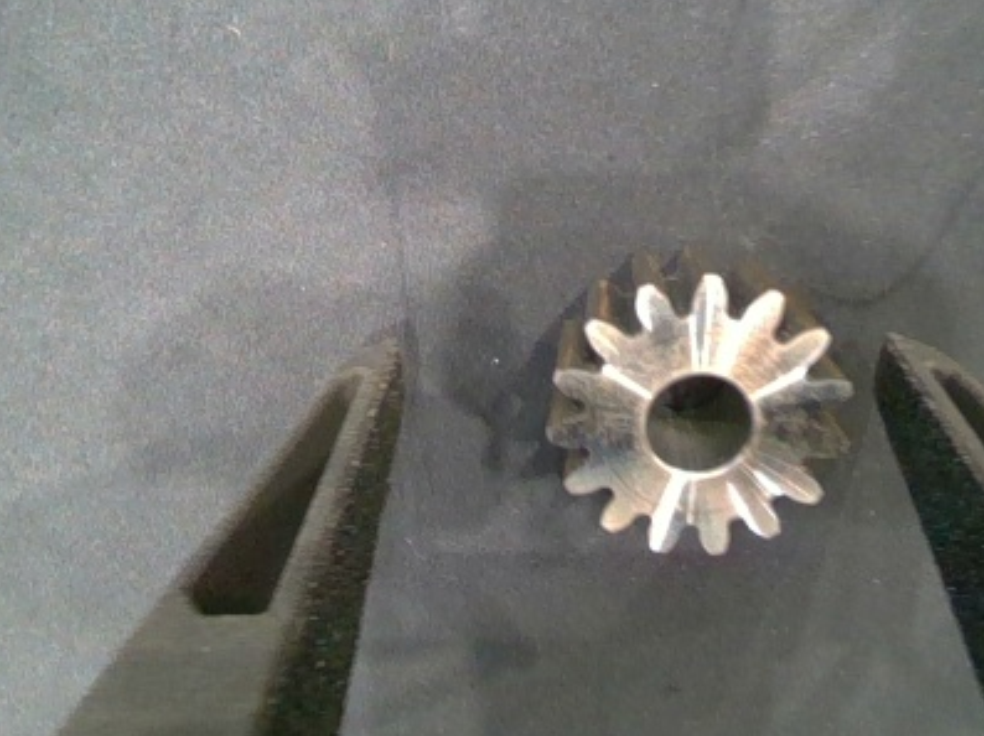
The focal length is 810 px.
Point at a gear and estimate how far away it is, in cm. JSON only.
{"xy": [692, 422], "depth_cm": 11.5}
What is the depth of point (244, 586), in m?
0.082
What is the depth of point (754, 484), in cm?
11.3
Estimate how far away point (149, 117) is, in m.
0.122
